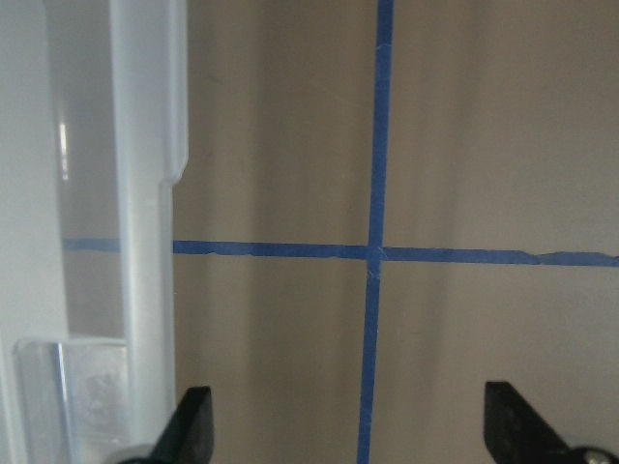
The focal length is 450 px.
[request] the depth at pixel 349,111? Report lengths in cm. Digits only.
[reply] 29.4
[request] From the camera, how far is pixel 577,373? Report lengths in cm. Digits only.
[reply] 33.5
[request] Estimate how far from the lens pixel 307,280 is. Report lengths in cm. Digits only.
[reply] 32.4
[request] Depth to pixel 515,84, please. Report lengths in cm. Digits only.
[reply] 28.6
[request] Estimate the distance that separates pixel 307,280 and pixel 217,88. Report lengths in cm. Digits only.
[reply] 14.5
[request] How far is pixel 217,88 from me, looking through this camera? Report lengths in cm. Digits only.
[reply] 29.4
